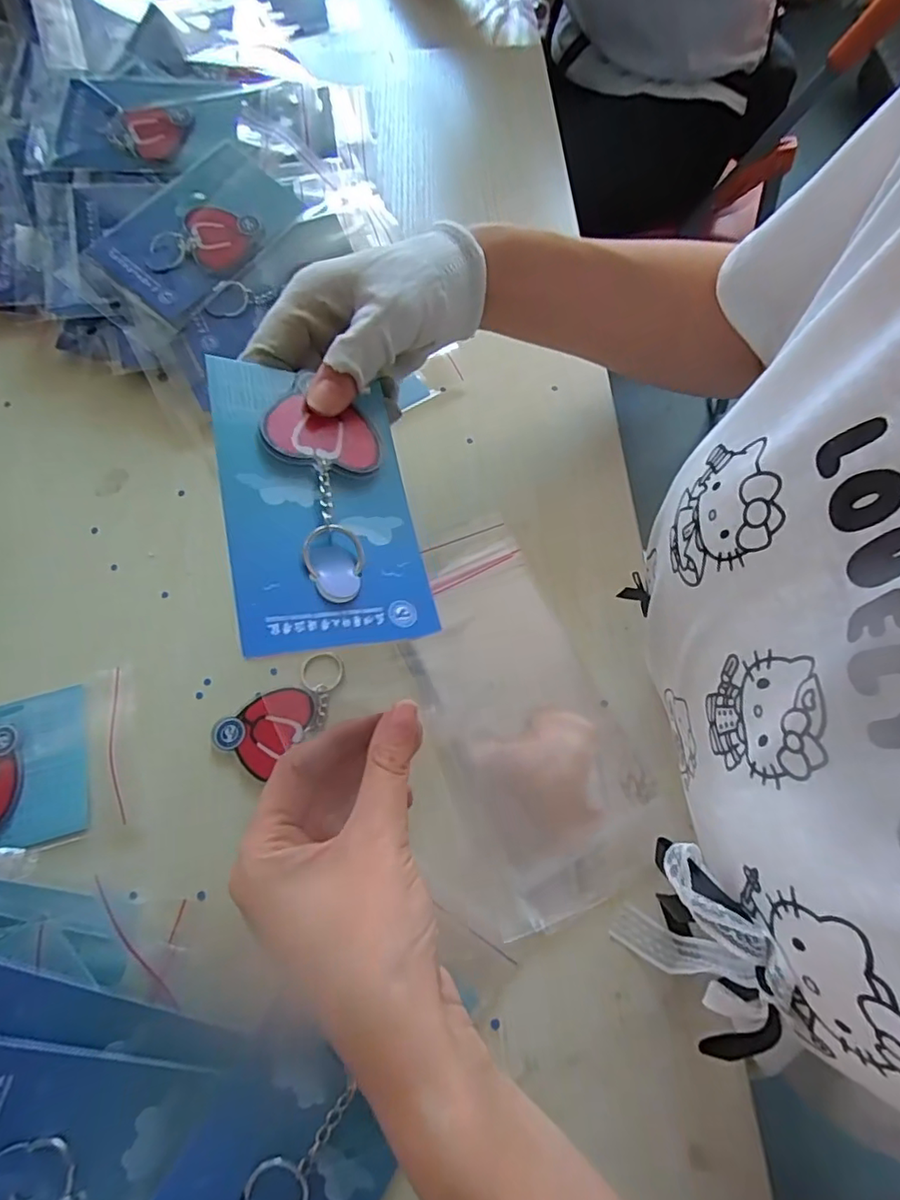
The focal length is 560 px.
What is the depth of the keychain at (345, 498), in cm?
23.5
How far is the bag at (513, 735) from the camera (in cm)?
31.2
